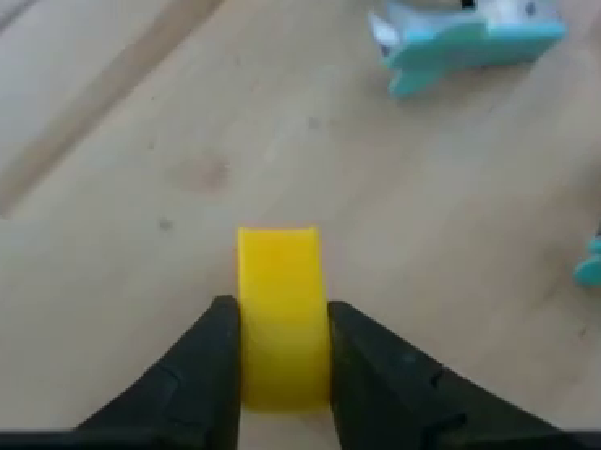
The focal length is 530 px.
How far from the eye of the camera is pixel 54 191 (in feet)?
0.458

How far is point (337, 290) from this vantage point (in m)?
0.140

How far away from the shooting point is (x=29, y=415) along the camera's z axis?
122 mm

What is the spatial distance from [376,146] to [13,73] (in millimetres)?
110

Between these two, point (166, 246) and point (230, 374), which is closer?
point (230, 374)

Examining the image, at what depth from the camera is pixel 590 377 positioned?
0.141 meters

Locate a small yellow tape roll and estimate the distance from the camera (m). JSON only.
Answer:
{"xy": [279, 300], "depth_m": 0.109}

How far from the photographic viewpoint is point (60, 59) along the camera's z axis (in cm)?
15.2

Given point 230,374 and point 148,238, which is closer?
point 230,374

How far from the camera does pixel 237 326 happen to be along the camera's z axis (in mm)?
92

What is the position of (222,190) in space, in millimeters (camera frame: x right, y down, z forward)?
(-22, -10, 145)

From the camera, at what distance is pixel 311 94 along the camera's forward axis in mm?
156

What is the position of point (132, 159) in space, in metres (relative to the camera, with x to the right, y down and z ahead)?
(-0.048, -0.019, 0.145)

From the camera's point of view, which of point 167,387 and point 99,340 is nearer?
point 167,387

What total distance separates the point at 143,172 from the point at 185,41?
0.146ft

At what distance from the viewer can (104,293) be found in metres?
0.133

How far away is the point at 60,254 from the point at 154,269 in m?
0.026

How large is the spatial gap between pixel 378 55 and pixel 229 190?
6.2 centimetres
